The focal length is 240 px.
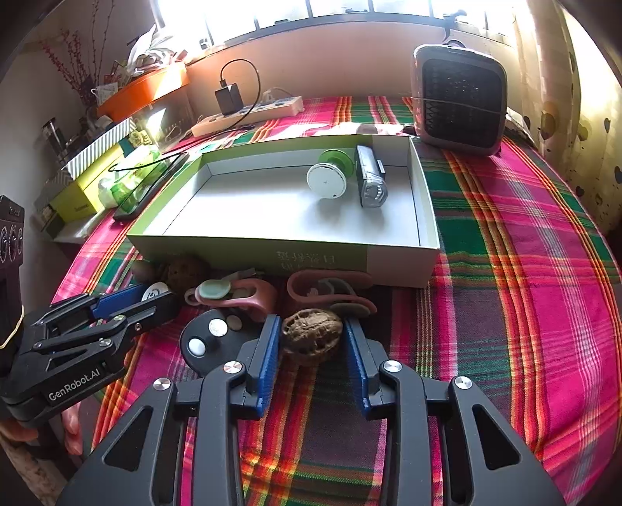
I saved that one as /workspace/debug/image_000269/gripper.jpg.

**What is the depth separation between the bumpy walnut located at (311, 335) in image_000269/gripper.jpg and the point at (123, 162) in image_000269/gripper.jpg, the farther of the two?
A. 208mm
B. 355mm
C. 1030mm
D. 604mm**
A. 208mm

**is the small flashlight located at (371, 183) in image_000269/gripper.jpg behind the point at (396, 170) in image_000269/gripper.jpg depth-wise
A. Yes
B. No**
B. No

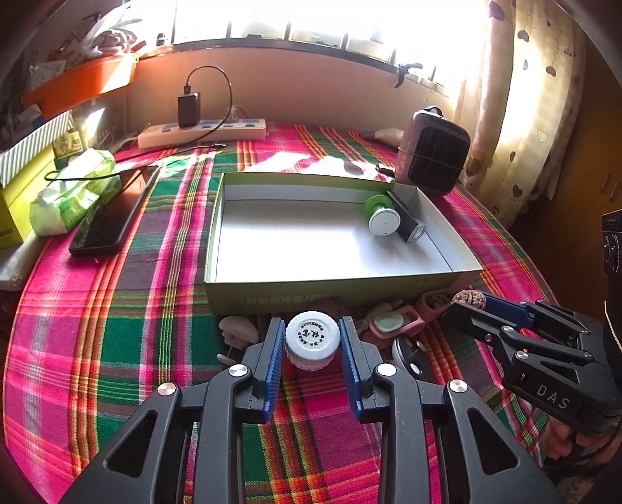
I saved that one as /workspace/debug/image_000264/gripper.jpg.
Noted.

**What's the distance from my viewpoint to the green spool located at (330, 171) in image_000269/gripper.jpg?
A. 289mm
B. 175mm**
B. 175mm

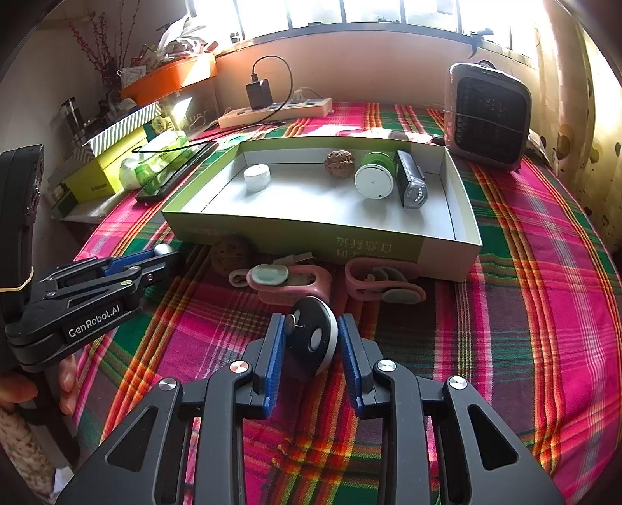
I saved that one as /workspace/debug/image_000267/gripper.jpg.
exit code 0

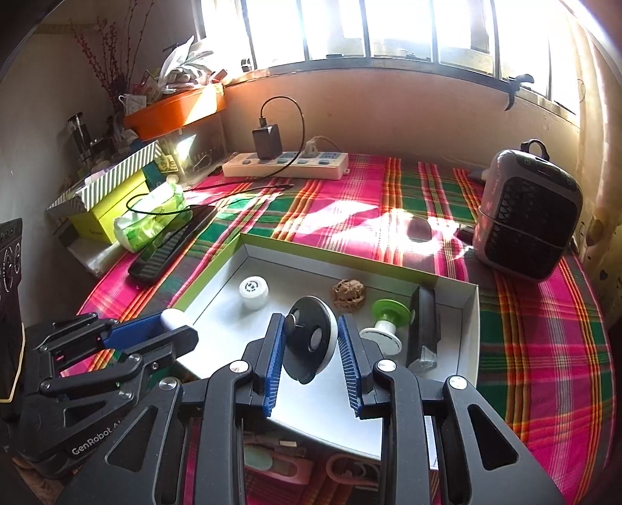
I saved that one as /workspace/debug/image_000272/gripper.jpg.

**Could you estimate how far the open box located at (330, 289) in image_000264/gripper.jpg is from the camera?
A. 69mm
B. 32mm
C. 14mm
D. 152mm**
D. 152mm

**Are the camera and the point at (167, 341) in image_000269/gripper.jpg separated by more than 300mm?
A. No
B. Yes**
A. No

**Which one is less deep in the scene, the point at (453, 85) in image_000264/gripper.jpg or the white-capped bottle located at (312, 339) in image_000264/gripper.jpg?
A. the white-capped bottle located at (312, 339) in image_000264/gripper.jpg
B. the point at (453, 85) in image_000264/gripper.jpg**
A. the white-capped bottle located at (312, 339) in image_000264/gripper.jpg

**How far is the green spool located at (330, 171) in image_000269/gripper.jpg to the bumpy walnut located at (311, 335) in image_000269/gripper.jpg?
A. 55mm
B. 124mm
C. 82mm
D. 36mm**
B. 124mm

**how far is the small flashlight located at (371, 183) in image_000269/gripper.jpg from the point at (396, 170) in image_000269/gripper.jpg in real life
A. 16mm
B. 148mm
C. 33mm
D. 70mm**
D. 70mm

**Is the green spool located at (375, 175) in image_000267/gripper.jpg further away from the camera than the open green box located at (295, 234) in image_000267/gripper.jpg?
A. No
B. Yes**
B. Yes

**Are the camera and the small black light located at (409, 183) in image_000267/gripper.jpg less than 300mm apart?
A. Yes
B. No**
A. Yes

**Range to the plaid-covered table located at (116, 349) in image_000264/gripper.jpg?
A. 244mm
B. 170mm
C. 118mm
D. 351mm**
C. 118mm

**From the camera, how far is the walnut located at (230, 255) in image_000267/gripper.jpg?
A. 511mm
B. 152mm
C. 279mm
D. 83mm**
B. 152mm

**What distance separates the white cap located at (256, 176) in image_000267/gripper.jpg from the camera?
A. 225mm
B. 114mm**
A. 225mm

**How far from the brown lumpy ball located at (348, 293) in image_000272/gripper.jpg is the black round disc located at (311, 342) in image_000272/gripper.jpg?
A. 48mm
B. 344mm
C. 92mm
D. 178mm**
C. 92mm

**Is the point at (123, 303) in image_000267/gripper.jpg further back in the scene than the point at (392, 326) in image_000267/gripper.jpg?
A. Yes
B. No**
B. No

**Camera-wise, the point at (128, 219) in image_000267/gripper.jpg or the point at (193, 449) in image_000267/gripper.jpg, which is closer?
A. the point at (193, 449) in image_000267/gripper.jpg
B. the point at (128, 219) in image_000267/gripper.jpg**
A. the point at (193, 449) in image_000267/gripper.jpg

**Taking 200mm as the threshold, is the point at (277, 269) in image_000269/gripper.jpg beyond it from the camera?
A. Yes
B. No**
B. No

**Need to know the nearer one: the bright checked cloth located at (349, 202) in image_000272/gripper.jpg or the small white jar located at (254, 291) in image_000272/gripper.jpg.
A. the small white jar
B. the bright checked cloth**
A. the small white jar

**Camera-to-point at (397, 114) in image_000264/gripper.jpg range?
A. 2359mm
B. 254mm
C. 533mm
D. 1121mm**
C. 533mm

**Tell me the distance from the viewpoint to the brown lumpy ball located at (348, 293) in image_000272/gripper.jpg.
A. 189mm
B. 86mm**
A. 189mm

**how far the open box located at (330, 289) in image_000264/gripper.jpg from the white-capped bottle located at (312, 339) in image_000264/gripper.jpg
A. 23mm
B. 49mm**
B. 49mm

